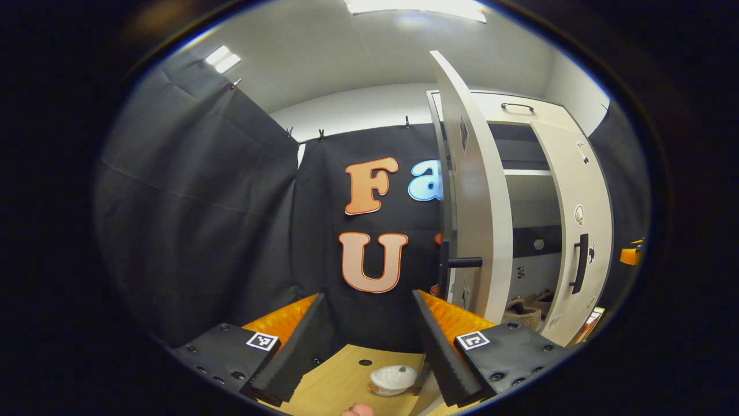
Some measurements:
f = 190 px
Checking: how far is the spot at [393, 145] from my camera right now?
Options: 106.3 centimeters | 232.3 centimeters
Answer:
106.3 centimeters
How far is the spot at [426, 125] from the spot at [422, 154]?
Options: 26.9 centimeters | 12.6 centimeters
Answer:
26.9 centimeters
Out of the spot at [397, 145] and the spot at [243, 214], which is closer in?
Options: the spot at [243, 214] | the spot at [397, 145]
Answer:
the spot at [243, 214]
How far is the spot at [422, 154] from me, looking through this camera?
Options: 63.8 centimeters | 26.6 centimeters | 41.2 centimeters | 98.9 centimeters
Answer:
98.9 centimeters
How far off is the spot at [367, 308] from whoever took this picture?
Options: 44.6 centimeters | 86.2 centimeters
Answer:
86.2 centimeters
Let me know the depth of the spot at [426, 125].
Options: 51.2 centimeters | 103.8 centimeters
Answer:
103.8 centimeters
